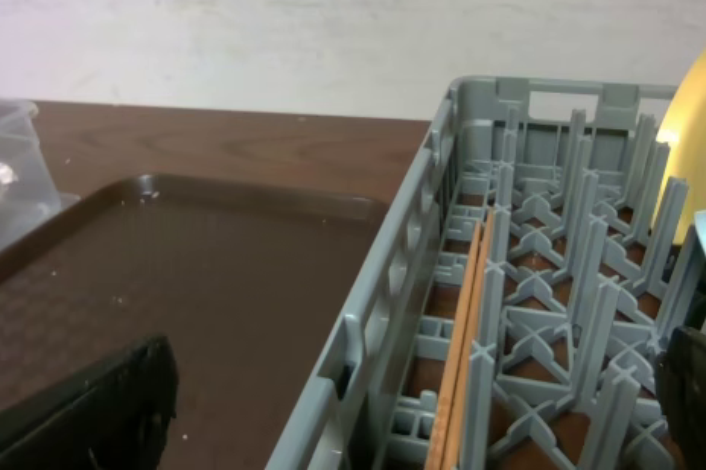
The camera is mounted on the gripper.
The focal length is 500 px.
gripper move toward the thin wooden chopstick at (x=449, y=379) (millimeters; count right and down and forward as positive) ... [21, 131, 130]
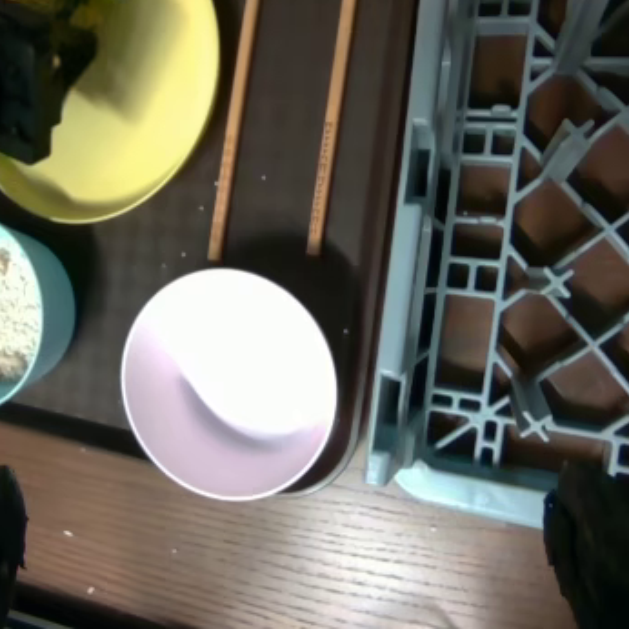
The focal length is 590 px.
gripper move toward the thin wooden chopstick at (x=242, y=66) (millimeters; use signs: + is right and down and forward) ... [-21, -52, 292]
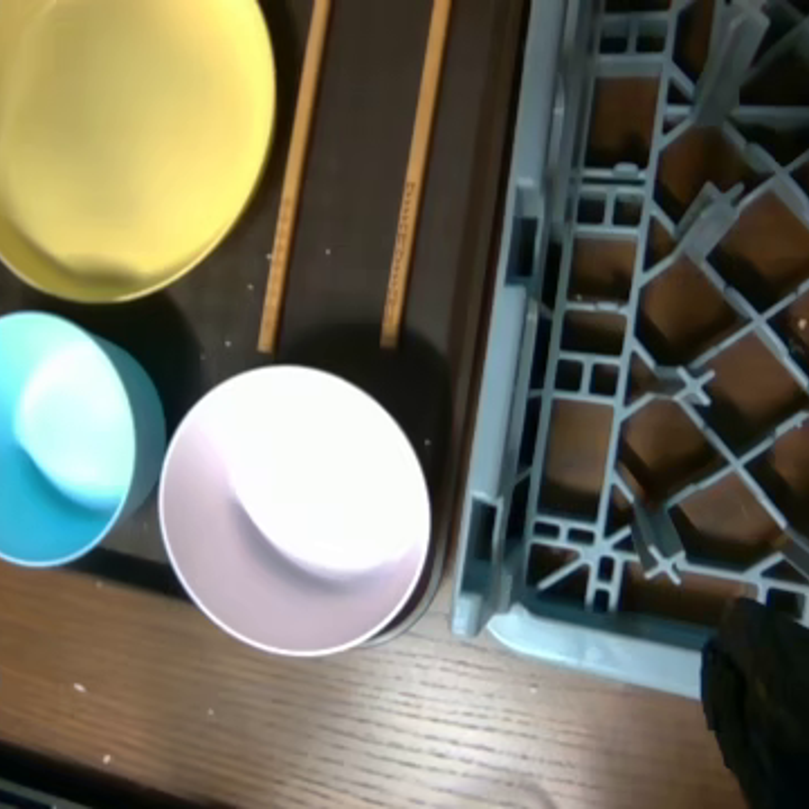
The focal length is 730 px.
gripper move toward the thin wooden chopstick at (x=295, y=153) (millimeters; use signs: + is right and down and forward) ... [-21, -35, 284]
